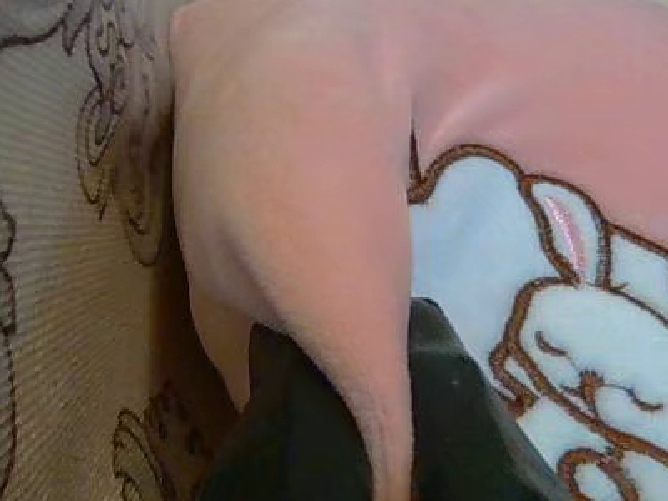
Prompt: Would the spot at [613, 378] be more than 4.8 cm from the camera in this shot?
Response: yes

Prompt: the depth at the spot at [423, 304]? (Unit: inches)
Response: approx. 3 in

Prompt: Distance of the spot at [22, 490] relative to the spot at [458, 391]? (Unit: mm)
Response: approx. 64 mm

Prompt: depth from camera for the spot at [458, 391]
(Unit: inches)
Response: approx. 3 in

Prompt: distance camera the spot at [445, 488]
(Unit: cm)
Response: approx. 6 cm

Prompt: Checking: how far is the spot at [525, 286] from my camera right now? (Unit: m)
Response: approx. 0.11 m

